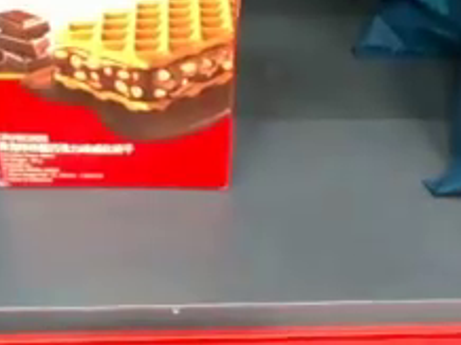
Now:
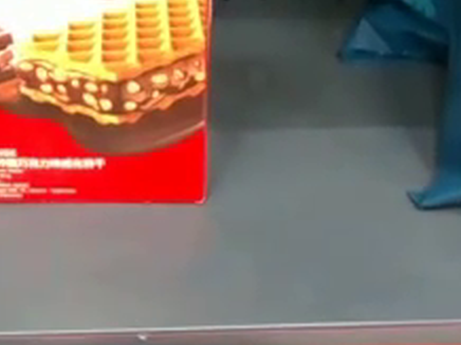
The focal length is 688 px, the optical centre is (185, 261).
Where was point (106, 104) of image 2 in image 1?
[137, 91]
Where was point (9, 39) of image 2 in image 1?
[46, 27]
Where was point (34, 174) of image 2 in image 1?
[65, 159]
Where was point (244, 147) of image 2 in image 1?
[264, 136]
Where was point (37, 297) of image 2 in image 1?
[70, 274]
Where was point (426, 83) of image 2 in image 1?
[439, 78]
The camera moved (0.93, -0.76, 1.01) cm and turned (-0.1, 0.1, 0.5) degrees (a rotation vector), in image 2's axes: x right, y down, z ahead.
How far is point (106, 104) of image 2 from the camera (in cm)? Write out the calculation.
Match in image 1: (137, 91)
Lens distortion: small
Without the rotation = (137, 91) rotated by (0.1, -0.1, -0.5) degrees = (134, 90)
Parallax in x = 134 - 106 = 28 px
Pixels from centre = 134 - 185 = -51 px
Depth = (focal length × move right - pixels from centre × move ahead) / parallax = (688 × 0.93 - (-51) × 1.01) / 28 = (639.84 - (-51.51)) / 28 = 691.35 / 28 = 24.7 cm
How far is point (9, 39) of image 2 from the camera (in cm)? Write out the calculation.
Match in image 1: (46, 27)
Lens distortion: small
Without the rotation = (46, 27) rotated by (0.1, -0.1, -0.5) degrees = (43, 27)
Parallax in x = 43 - 9 = 34 px
Pixels from centre = 43 - 185 = -142 px
Depth = (focal length × move right - pixels from centre × move ahead) / parallax = (688 × 0.93 - (-142) × 1.01) / 34 = (639.84 - (-143.42)) / 34 = 783.26 / 34 = 23.0 cm
